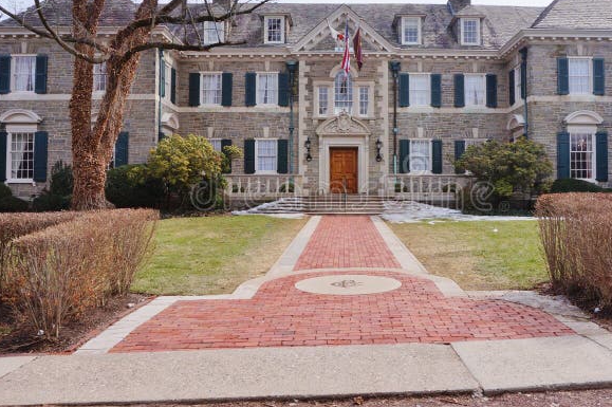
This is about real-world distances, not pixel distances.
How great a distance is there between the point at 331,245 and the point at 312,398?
8308mm

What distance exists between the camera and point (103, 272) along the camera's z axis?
5.96 m

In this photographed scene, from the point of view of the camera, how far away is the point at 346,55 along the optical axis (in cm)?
2038

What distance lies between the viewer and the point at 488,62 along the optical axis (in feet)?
76.9

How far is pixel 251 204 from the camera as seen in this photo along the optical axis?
856 inches

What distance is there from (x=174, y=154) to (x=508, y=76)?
1525 cm

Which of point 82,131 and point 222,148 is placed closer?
point 82,131

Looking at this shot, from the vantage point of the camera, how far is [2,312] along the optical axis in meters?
6.09

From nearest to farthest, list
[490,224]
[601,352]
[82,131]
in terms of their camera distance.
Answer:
[601,352], [82,131], [490,224]

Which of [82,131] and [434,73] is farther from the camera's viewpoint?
[434,73]

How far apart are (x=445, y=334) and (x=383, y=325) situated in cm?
66

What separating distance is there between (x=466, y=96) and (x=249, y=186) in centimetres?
1086

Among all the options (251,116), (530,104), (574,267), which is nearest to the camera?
(574,267)

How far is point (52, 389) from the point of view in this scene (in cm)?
392

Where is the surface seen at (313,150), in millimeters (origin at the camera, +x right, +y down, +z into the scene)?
(370, -2436, 23690)

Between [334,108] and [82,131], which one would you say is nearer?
[82,131]

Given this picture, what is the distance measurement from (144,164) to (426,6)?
1671 cm

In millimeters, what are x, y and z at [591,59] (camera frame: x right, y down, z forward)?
(11799, -5942, 20271)

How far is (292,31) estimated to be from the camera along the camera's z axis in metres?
25.7

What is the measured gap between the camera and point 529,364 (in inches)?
155

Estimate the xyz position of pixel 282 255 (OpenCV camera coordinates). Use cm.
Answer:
(-44, 102, 1043)

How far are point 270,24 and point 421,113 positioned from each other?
332 inches

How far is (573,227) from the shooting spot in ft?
19.2
